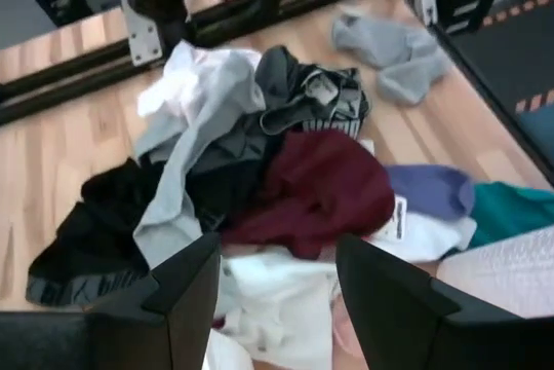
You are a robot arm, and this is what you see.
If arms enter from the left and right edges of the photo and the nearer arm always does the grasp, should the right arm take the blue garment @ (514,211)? yes
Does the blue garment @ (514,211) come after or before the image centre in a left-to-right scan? after
